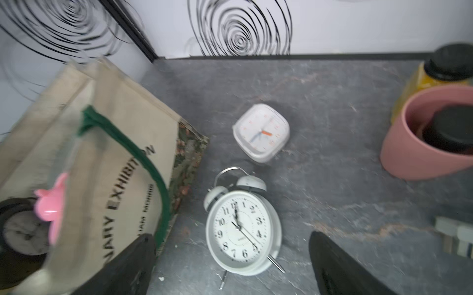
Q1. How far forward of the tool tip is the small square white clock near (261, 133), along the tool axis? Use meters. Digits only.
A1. 0.227

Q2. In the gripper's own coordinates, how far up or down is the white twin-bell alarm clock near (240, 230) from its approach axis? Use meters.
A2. 0.126 down

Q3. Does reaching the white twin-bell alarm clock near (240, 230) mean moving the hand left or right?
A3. right

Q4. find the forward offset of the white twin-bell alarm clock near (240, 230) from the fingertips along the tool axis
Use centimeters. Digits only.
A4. 10.6

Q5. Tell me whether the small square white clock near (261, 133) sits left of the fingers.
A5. no

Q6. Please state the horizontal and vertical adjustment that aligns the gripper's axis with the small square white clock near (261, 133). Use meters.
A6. 0.054 right, 0.029 down

